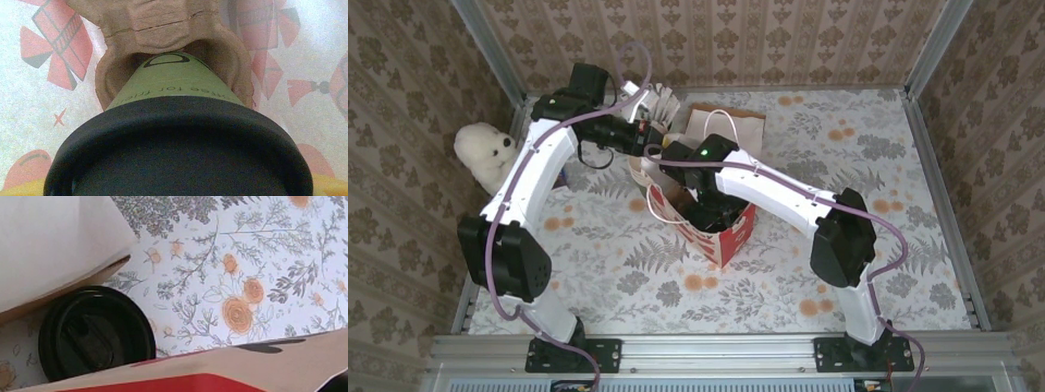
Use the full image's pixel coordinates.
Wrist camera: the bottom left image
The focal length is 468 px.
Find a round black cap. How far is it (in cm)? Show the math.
Pixel: (96, 332)
Opposite edges: (39, 341), (145, 317)
Size in the image = sqrt((145 - 39)^2 + (341 - 317)^2) = 109 px
Real size ≈ 8.5 cm
Depth = focal length * real size / size in the image = 468 * 8.5 / 109 = 36.5 cm
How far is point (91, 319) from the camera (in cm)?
35.4
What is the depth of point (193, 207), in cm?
47.8
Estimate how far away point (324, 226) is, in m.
0.608
